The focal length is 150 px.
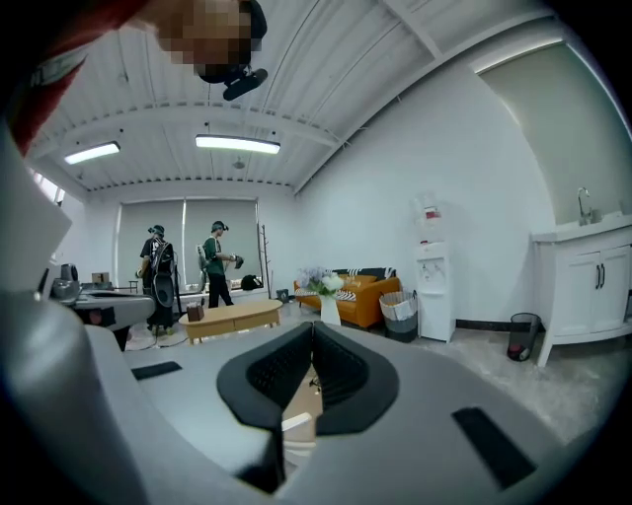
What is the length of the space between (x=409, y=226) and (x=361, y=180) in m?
1.022

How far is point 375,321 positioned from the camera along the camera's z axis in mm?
1377

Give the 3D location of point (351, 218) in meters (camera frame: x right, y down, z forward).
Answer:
(0.616, -0.504, 2.335)

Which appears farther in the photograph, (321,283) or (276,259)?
(276,259)

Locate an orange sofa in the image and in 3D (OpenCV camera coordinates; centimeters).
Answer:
[361,293], at (46.3, 41.6, 133.6)

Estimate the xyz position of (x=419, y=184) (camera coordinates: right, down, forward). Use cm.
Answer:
(117.3, -71.5, 136.0)

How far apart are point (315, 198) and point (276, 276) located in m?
2.065

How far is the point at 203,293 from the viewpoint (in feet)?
9.318

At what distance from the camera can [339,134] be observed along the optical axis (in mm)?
2121

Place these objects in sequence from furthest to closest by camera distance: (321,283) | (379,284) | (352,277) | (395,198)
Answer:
(352,277) → (395,198) → (379,284) → (321,283)

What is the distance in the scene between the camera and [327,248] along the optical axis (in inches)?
116.31

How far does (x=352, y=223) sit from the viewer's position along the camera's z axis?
7.639 ft

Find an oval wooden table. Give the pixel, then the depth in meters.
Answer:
[232,317], 1.116 meters

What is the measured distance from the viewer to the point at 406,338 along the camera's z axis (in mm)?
1091

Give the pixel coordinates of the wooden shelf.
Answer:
[299,399]

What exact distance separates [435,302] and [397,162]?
1.623 metres

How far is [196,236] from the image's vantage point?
9.676 feet

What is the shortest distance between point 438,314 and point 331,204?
2.388 metres

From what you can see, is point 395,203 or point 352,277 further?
point 352,277

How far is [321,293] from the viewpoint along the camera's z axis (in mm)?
622
